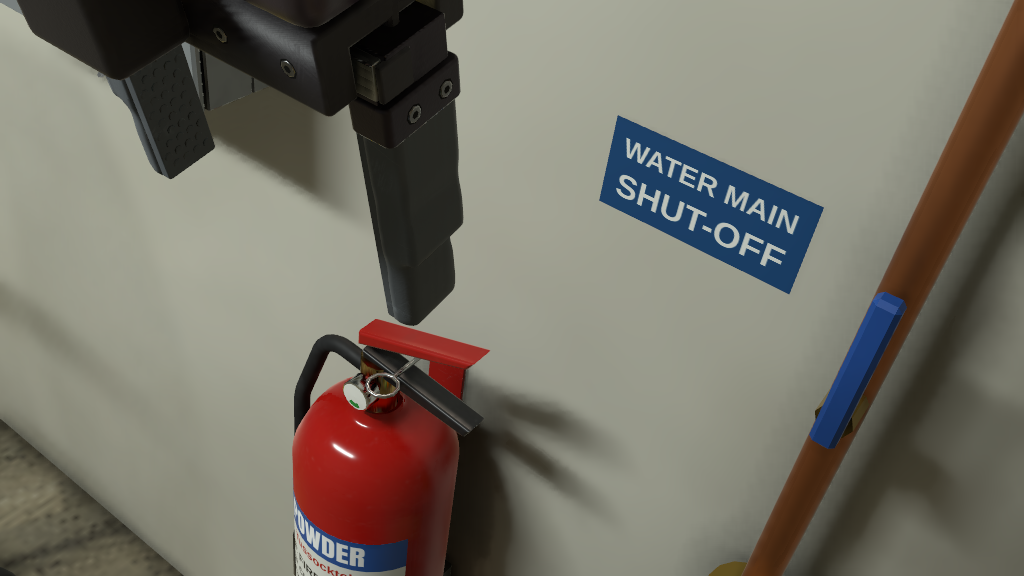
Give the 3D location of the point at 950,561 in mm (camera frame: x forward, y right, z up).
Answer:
(651, 300, -187)

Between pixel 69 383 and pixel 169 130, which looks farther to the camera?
pixel 69 383

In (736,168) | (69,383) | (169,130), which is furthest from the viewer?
(69,383)

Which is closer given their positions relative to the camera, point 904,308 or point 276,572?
point 904,308

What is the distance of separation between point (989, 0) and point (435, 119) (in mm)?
378

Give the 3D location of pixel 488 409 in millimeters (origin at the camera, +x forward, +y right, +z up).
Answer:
(882, -22, -113)

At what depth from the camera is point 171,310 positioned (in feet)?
3.84

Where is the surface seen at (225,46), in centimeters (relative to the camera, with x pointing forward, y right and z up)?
(20.8, -6.2, 5.3)

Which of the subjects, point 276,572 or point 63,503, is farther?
point 63,503

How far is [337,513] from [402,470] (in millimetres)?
67

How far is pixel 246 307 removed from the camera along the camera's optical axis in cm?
105.9

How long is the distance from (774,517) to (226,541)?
99.0cm

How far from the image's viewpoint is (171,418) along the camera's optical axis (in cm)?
132.4

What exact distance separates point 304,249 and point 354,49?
0.76 metres

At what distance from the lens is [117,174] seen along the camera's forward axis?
109.4cm

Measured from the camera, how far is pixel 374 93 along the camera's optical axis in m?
0.20

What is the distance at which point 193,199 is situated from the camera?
1.02 m

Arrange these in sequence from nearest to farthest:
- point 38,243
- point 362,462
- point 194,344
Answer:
point 362,462, point 194,344, point 38,243

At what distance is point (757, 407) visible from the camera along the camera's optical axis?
0.69 meters

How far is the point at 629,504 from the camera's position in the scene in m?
0.82

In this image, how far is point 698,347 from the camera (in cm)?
69.7

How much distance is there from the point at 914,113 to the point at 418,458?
46.5 cm

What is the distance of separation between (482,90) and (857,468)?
0.38m
